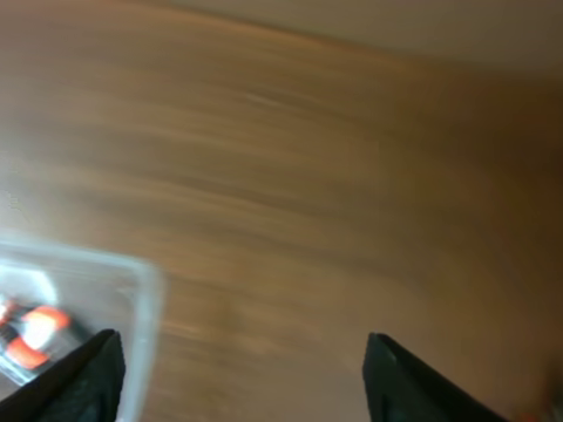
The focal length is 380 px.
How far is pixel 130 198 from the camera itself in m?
0.39

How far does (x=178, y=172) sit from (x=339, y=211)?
182 mm

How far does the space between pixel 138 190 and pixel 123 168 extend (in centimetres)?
3.1

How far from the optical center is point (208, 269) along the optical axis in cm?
38.4

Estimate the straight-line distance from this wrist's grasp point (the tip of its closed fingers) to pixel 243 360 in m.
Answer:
0.29

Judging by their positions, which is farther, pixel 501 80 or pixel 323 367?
pixel 501 80

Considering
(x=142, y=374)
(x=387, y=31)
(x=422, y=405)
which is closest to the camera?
(x=422, y=405)

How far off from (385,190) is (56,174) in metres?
0.36

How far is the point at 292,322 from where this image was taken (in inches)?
15.15

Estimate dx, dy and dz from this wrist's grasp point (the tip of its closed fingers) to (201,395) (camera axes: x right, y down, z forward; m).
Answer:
(-0.065, 0.138, 0.255)

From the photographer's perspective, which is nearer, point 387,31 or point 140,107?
point 140,107

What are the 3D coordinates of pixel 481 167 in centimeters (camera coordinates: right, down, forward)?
(23.9, -5.3, 48.2)

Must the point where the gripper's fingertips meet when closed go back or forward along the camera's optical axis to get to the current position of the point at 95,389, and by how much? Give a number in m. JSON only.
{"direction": "back", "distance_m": 0.019}

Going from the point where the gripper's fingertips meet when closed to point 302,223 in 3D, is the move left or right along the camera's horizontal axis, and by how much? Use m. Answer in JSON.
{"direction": "right", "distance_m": 0.031}

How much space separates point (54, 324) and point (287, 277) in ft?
0.76

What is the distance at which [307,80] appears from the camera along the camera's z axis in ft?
1.55

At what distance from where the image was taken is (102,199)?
15.10 inches

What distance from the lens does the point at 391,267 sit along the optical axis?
1.385ft

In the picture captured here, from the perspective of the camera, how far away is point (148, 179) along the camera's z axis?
0.40 m

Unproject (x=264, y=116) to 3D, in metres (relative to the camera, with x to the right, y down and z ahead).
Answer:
(-0.021, -0.111, 0.448)

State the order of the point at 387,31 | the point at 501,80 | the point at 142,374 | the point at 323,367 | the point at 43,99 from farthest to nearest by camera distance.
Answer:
the point at 501,80 > the point at 387,31 > the point at 43,99 > the point at 323,367 > the point at 142,374

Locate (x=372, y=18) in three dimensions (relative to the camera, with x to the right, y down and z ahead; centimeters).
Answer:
(10.2, -21.8, 44.0)

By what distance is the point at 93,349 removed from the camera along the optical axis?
7.5cm

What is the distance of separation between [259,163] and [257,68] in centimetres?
12.7

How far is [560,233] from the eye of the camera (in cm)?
47.4

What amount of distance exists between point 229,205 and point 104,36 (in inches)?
10.29

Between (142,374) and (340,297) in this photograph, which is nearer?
(142,374)
